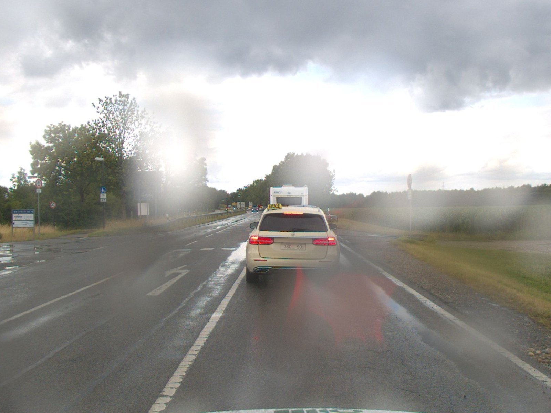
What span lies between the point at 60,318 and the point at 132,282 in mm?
3582

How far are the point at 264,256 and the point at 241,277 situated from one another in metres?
2.05

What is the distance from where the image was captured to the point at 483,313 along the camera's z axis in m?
8.37

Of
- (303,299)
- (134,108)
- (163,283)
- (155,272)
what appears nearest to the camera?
(303,299)

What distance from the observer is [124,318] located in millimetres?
7617

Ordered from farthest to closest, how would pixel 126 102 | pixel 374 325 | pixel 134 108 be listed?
pixel 134 108
pixel 126 102
pixel 374 325

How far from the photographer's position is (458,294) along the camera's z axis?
10191 mm

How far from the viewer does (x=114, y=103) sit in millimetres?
51062

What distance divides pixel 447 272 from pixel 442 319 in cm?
690

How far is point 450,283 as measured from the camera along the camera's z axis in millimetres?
11687

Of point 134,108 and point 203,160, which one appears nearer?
point 134,108

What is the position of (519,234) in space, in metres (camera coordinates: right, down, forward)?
(14.69, 1.60, 33.10)

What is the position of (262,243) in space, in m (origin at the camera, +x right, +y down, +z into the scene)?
(-0.23, 0.63, 10.08)

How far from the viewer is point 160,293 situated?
9649 mm

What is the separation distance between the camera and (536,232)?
1309 inches

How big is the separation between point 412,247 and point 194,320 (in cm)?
1464

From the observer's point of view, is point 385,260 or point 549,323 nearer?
point 549,323

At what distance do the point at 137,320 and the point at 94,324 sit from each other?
54 cm

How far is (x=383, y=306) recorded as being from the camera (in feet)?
27.8

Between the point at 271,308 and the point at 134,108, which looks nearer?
the point at 271,308

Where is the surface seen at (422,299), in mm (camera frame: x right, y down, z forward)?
(2428, 1464, 9139)

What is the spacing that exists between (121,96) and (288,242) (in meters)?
44.8

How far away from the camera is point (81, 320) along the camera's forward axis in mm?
7501
